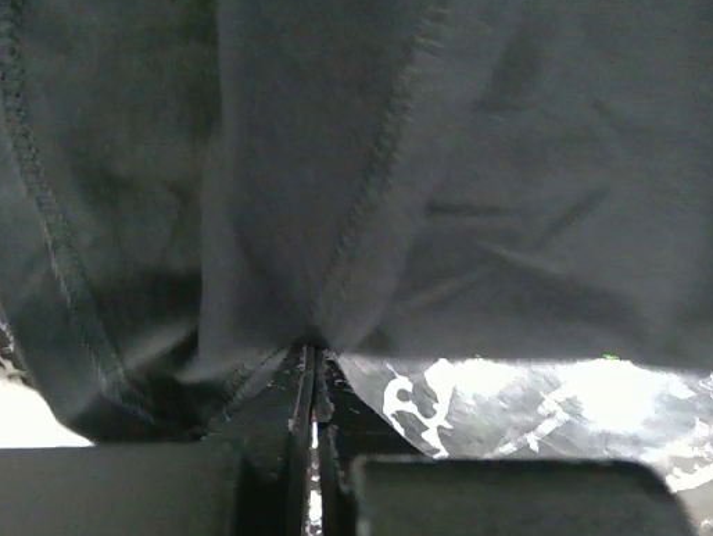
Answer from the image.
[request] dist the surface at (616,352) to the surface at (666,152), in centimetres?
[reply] 6.5
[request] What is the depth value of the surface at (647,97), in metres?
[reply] 0.128
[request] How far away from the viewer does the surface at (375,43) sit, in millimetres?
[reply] 110
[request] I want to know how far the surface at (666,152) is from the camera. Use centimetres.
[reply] 13.7
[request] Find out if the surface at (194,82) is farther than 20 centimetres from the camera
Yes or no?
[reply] no
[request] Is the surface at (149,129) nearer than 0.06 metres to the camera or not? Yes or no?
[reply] no
